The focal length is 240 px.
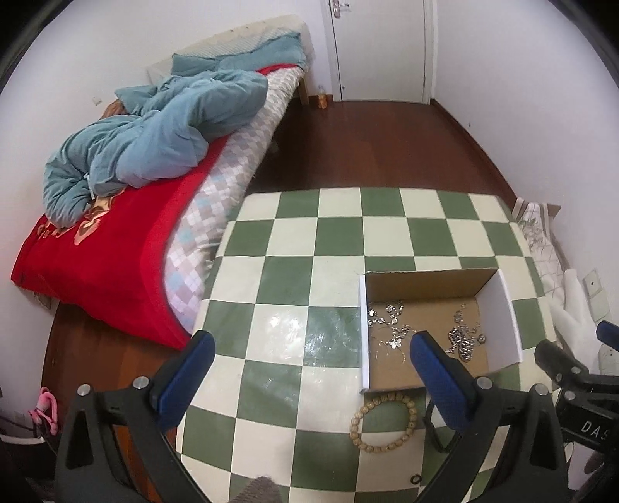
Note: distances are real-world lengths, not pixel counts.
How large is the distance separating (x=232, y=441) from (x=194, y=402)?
0.244 feet

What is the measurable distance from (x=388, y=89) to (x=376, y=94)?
0.132 metres

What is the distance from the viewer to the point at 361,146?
131.8 cm

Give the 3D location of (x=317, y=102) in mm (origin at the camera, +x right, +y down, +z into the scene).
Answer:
(55, -1489, 1846)

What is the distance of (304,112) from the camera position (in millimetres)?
1752

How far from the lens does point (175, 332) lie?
0.423 metres

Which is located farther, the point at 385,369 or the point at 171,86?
the point at 171,86

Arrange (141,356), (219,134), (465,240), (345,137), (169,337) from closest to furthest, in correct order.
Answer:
1. (465,240)
2. (169,337)
3. (219,134)
4. (141,356)
5. (345,137)

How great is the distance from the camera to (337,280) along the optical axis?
32.9 centimetres

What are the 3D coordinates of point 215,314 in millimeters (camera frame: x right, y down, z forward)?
(-140, 75, 322)

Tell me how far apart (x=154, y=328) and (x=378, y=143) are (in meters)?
1.493

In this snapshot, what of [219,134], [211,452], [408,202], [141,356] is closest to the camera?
[211,452]

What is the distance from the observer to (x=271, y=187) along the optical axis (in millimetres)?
1183

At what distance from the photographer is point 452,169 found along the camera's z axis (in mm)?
1126

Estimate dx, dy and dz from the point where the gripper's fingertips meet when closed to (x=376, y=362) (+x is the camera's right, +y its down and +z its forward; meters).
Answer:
(0.077, 0.084, 0.127)

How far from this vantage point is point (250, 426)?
23.0cm

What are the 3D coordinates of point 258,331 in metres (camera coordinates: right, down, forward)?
(-0.070, 0.091, 0.301)

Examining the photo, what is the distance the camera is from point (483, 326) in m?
0.251

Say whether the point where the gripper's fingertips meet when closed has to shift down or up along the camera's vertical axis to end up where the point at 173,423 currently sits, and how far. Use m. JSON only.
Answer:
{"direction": "down", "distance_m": 0.022}

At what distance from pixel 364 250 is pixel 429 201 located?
0.174 m

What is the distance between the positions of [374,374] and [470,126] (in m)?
1.761

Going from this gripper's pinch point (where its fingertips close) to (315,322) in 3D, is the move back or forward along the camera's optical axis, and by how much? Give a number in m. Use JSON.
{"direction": "forward", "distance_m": 0.168}

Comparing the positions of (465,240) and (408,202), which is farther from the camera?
(408,202)

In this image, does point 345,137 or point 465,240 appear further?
point 345,137

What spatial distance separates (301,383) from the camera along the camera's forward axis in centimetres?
25.7

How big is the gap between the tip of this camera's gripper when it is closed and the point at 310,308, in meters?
0.182

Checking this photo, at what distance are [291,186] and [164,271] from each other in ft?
3.000
